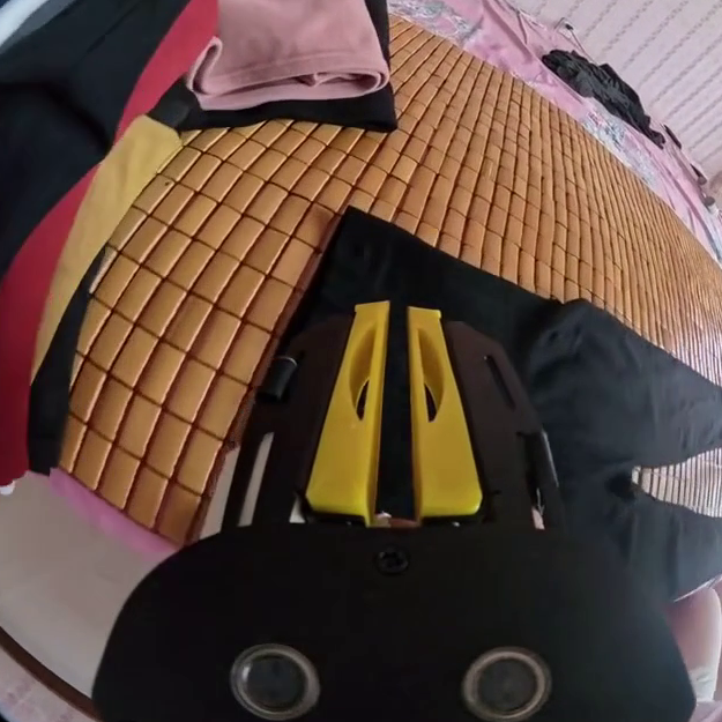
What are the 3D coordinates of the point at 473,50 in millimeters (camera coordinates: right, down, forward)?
(232, -683, 472)

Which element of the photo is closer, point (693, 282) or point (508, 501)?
point (508, 501)

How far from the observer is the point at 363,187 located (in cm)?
29.6

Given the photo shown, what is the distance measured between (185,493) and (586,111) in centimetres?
108.1

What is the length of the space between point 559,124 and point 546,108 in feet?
0.17

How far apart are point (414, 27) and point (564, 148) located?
419 mm

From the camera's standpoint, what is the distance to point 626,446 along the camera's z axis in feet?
0.99

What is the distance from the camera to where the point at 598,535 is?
0.27 metres

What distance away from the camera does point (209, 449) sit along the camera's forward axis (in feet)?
0.71

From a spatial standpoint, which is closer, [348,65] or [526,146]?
[348,65]

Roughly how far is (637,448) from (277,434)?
1.448 feet

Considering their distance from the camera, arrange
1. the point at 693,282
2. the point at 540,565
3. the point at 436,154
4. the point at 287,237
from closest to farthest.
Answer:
the point at 540,565
the point at 287,237
the point at 436,154
the point at 693,282

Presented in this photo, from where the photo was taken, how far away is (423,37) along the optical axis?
430 millimetres

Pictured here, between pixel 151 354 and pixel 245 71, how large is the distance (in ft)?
0.90

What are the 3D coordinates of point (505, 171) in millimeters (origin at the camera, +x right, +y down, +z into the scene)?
(195, -255, 362)

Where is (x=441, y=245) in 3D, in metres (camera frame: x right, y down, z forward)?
(0.080, -0.115, 0.303)

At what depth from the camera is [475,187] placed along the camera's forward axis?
341 millimetres

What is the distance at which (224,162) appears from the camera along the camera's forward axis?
264 mm

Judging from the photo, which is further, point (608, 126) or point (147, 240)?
point (608, 126)

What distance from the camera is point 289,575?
0.169 feet

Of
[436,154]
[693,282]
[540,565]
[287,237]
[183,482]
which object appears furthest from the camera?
[693,282]

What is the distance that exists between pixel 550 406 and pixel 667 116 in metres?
2.12

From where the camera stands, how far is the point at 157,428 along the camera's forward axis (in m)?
0.21
